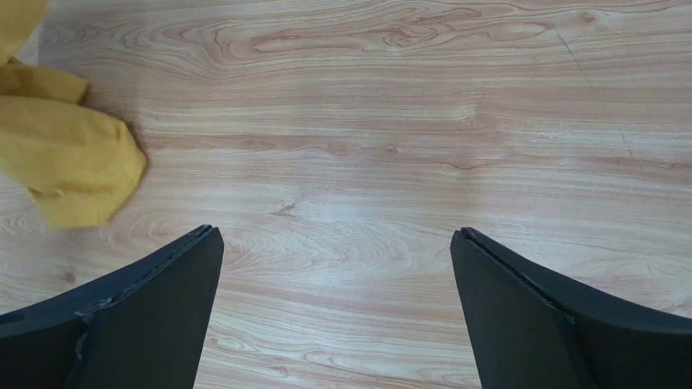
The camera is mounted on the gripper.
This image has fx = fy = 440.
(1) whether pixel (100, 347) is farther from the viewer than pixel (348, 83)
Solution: No
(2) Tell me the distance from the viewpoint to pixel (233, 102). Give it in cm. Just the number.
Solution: 42.0
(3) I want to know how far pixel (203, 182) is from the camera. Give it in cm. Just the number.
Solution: 42.7
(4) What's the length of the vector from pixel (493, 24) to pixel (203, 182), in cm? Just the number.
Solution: 29.7
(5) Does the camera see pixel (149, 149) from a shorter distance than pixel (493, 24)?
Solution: No
